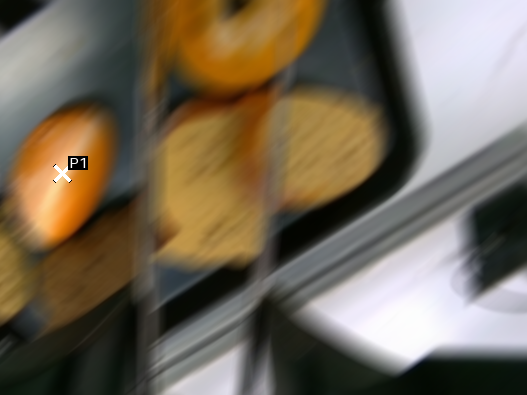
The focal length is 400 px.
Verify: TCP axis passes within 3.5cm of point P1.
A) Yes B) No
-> B) No
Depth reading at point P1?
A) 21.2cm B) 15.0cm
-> A) 21.2cm
